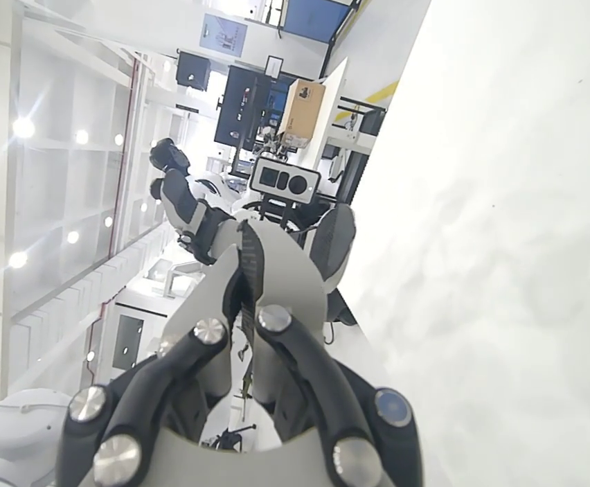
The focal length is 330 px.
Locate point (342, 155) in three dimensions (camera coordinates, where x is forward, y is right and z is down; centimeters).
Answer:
(286.7, 40.3, -77.5)

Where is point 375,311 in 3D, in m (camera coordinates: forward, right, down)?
(0.433, 0.104, 0.090)

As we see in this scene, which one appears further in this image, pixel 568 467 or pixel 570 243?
pixel 570 243

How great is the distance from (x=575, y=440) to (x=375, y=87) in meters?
3.026

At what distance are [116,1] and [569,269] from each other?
4.771 metres

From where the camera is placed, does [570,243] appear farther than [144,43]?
No

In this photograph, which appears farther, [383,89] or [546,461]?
[383,89]

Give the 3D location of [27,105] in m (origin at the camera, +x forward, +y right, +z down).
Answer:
(3.174, -3.091, -1.608)

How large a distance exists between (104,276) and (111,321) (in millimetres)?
1015

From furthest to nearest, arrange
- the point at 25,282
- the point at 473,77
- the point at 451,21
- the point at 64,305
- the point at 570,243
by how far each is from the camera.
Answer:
the point at 64,305
the point at 25,282
the point at 451,21
the point at 473,77
the point at 570,243

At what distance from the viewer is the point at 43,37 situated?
3177 mm

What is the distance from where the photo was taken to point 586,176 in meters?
0.226

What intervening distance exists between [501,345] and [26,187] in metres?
4.622

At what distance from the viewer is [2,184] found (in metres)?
2.675

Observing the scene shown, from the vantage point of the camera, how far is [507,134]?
11.78 inches

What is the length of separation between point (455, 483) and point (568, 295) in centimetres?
15.4

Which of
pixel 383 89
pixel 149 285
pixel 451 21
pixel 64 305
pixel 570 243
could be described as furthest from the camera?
pixel 149 285

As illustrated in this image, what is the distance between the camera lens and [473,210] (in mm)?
313

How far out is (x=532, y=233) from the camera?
0.822ft

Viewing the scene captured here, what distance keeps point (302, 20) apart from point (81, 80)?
3.297 meters

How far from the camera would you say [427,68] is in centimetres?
48.4

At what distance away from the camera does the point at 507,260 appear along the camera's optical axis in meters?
0.264

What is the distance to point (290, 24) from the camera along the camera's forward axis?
15.974 ft
